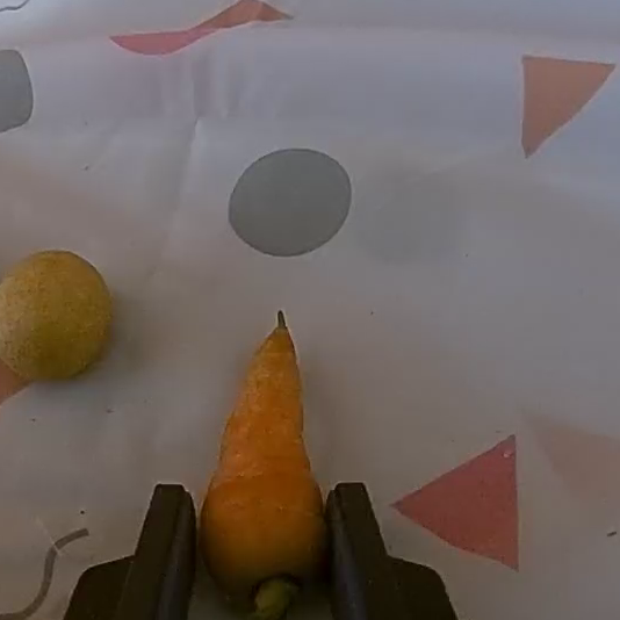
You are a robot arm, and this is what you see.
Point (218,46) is 0.02 m above the work surface.
